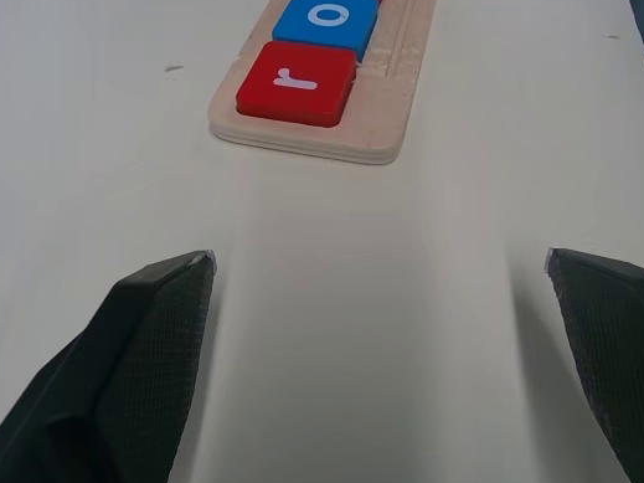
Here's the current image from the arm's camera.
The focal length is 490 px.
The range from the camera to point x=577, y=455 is 97 mm.
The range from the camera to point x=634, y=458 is 75 mm.
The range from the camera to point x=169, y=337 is 80 mm.
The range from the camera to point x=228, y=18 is 191 mm.
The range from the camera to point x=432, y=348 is 112 mm.
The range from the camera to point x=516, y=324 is 114 mm.
